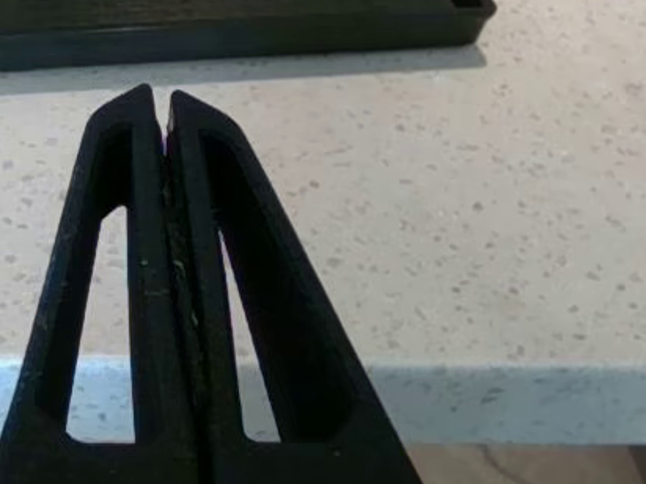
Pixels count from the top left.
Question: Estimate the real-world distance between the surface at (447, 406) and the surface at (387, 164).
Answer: 8.9 cm

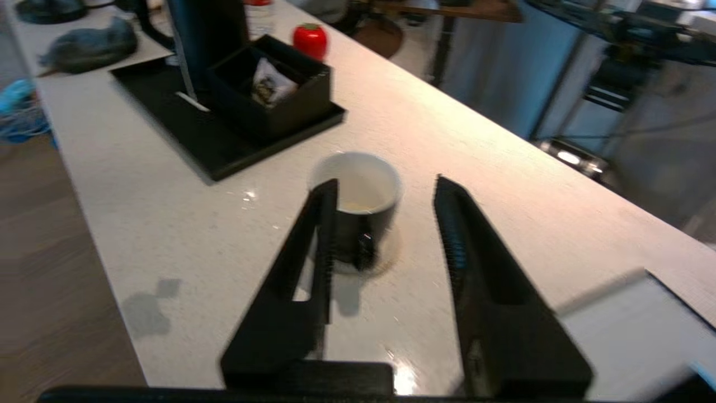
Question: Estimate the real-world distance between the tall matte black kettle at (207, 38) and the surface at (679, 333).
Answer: 65.4 cm

